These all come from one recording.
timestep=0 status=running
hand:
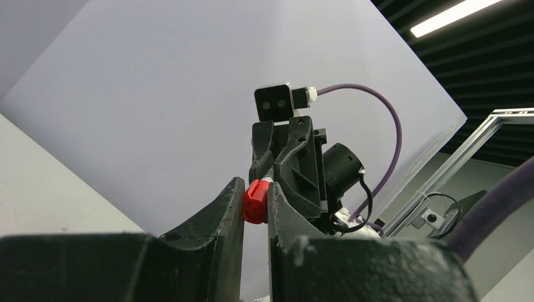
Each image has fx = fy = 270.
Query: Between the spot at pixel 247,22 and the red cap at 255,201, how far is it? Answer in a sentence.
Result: Measured point to point, the red cap at 255,201 and the spot at pixel 247,22 are 0.726 m apart.
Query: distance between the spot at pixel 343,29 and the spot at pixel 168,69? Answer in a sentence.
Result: Measured point to point, the spot at pixel 343,29 and the spot at pixel 168,69 are 0.505 m apart.
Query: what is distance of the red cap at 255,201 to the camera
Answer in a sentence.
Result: The camera depth at the red cap at 255,201 is 0.134 m.
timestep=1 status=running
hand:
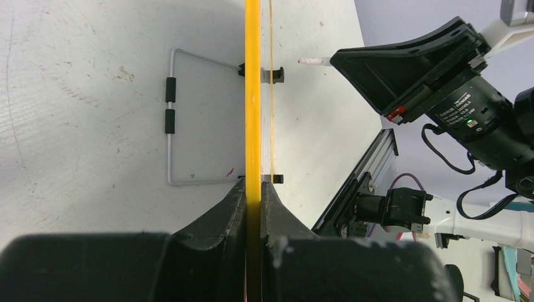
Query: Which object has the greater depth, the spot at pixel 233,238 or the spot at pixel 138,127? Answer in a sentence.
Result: Looking at the spot at pixel 233,238 and the spot at pixel 138,127, the one further back is the spot at pixel 138,127.
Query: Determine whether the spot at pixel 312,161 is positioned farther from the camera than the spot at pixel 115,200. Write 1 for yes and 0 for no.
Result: 1
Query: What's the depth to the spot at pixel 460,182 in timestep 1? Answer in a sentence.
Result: Relative to the camera, the spot at pixel 460,182 in timestep 1 sits at a depth of 0.754 m.
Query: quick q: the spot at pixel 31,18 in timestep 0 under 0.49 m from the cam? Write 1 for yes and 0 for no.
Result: 0
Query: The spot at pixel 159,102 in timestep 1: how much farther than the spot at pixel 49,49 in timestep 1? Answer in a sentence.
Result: The depth offset of the spot at pixel 159,102 in timestep 1 relative to the spot at pixel 49,49 in timestep 1 is 0.068 m.
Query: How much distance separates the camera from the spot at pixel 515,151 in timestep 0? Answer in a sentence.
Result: From the lens, the spot at pixel 515,151 in timestep 0 is about 3.655 m away.
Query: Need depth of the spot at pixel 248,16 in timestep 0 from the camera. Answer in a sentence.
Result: The spot at pixel 248,16 in timestep 0 is at a depth of 0.745 m.
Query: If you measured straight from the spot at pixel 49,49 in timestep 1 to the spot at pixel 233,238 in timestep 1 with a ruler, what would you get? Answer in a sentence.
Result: Going straight from the spot at pixel 49,49 in timestep 1 to the spot at pixel 233,238 in timestep 1 covers 0.248 m.
